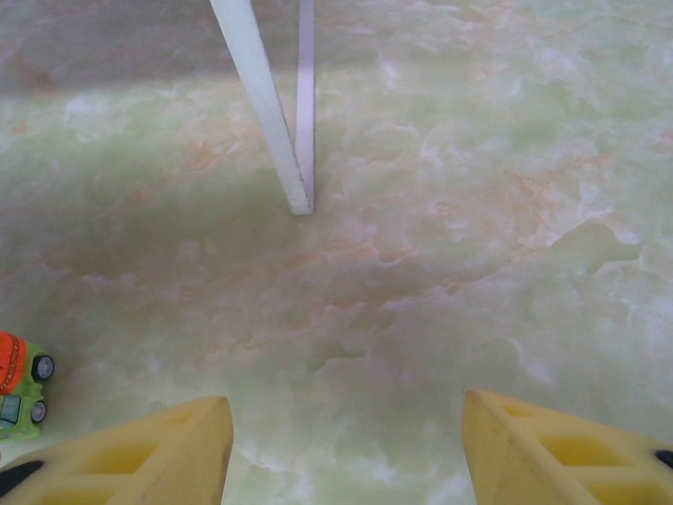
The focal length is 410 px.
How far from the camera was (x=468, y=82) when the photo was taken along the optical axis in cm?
28.0

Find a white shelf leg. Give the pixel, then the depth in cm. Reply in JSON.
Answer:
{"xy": [263, 105], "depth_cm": 16.3}

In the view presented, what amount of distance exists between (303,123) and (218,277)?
0.117 metres

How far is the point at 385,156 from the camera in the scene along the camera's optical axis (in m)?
0.259

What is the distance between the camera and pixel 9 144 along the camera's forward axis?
29.0 cm

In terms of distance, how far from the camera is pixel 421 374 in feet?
0.662

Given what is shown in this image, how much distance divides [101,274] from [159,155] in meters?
0.088

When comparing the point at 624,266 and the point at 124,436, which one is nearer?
the point at 124,436

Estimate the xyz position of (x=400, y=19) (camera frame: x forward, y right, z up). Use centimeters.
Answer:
(31.3, 4.7, 18.0)

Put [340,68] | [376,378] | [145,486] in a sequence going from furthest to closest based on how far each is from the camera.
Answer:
1. [340,68]
2. [376,378]
3. [145,486]

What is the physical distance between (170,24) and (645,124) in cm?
35.6

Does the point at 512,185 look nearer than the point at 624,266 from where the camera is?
No

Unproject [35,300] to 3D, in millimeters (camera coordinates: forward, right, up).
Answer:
(236, -177, -27)

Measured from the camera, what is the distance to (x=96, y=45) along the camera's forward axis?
1.082 feet

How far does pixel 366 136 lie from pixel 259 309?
131mm

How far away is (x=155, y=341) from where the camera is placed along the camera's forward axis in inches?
8.65

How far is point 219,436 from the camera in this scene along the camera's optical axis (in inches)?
3.37

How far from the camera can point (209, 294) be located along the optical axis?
22.9cm
